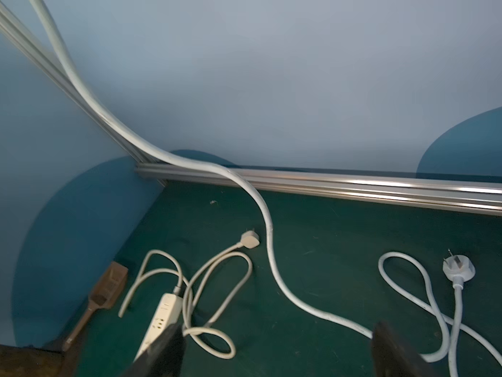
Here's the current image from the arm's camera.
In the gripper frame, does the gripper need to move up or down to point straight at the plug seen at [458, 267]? Down
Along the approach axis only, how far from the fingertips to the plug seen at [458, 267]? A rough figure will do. 218 mm
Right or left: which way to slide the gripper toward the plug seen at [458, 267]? Right
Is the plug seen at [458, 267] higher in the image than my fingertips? Yes
